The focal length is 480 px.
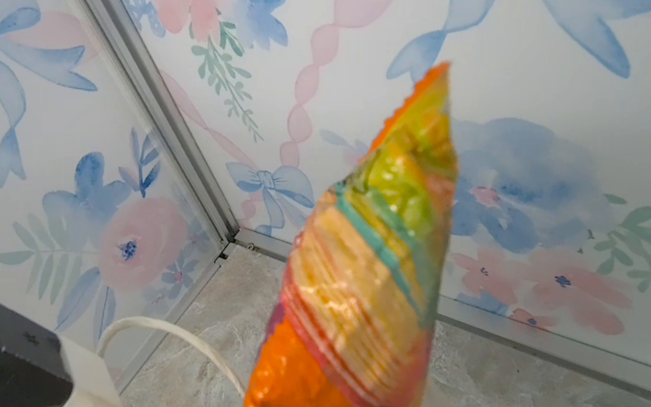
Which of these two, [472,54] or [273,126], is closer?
[472,54]

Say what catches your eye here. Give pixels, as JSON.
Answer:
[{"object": "orange packet", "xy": [358, 317]}]

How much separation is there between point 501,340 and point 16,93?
55.6 centimetres

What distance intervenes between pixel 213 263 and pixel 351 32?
1.453ft

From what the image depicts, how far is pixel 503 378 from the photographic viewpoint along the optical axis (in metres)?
0.474

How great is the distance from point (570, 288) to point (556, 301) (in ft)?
0.079

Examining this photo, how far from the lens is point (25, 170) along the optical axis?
1.602ft

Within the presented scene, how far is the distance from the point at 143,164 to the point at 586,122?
1.604 feet

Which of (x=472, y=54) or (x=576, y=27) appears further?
(x=472, y=54)

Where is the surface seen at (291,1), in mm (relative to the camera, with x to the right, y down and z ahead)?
(-34, -158, 418)

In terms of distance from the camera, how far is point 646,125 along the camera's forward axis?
1.135ft

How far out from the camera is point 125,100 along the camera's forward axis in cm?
58.2

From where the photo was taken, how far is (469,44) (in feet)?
1.208

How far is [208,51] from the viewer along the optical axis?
51.5 cm

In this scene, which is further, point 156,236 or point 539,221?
point 156,236

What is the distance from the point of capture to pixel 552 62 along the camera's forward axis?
1.143 ft

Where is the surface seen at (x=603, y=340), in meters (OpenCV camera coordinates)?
(0.243, 0.118, 0.483)

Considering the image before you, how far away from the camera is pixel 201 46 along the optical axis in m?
0.513
